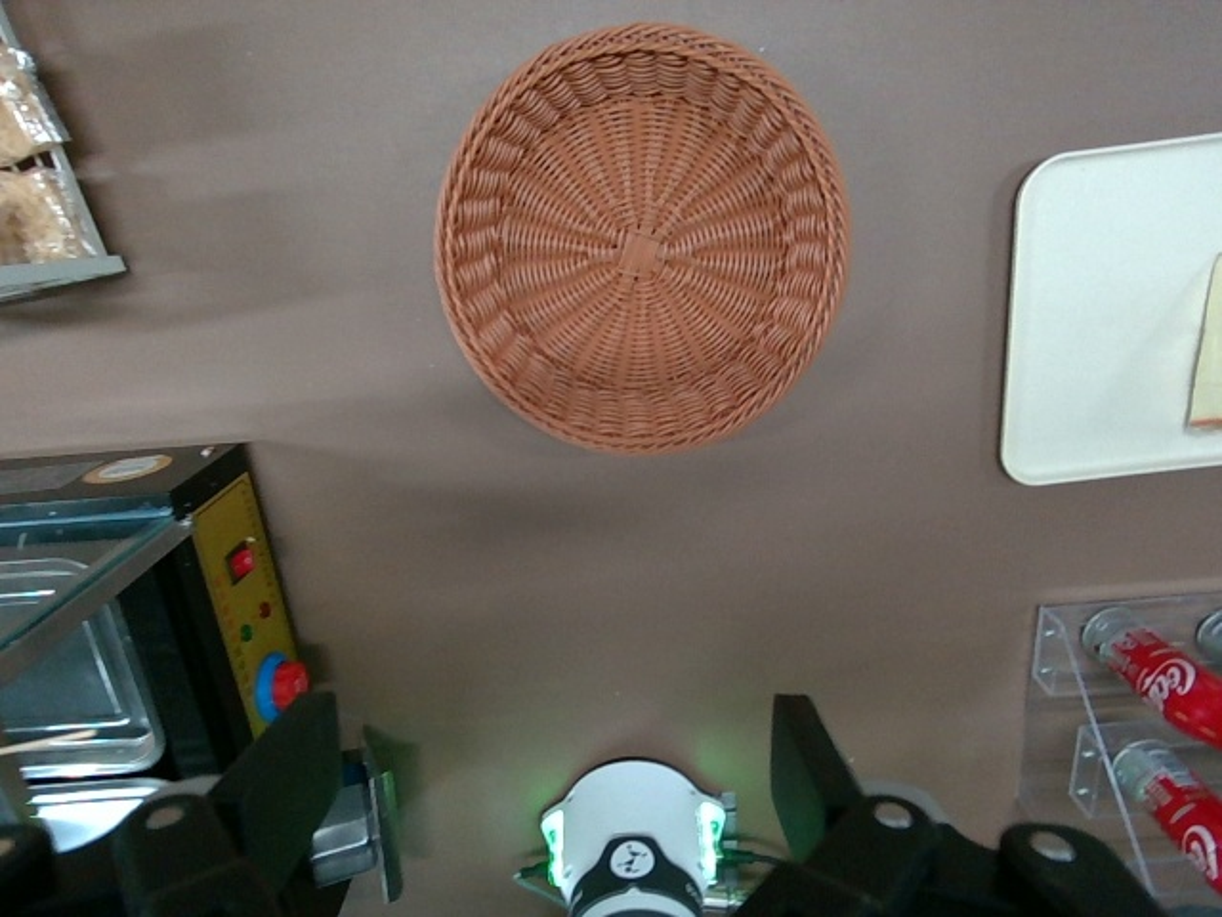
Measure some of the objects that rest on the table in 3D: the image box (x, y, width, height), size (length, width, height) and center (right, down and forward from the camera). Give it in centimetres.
1. round wicker basket: [435, 23, 413, 430], [28.4, 28.0, 5.7], [2.1, -15.1, 54.9] cm

